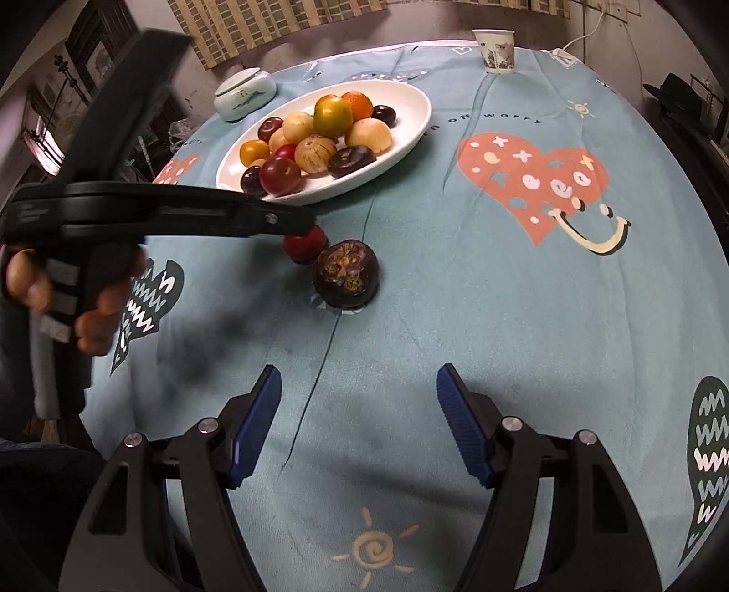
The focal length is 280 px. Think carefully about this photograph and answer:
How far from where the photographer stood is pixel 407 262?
189 mm

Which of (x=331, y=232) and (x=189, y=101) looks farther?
(x=189, y=101)

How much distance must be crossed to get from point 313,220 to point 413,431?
0.457 ft

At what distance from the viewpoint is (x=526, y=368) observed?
13.6 centimetres

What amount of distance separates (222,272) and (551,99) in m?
0.46

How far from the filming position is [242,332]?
19.9 cm

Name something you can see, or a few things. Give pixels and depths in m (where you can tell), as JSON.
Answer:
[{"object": "paper cup", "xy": [495, 50]}, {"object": "pale lidded ceramic jar", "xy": [243, 93], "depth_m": 0.396}, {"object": "red tomato-like fruit", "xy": [303, 243]}, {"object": "dark mangosteen", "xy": [345, 273], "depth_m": 0.173}, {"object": "white oval plate", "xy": [410, 136]}]

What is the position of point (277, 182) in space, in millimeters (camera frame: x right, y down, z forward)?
(-75, -104, 231)

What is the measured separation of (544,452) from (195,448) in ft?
0.34

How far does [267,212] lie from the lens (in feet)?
0.46

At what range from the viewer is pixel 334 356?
0.565 ft

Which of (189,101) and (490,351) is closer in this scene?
(490,351)

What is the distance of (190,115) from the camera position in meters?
1.18

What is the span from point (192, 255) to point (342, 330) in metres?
0.20

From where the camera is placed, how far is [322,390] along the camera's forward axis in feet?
0.54

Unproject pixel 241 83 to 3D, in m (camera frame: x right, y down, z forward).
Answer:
(-0.231, -0.415, 0.386)

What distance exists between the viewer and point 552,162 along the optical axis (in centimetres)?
19.3

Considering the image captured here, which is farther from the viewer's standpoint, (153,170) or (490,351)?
(153,170)
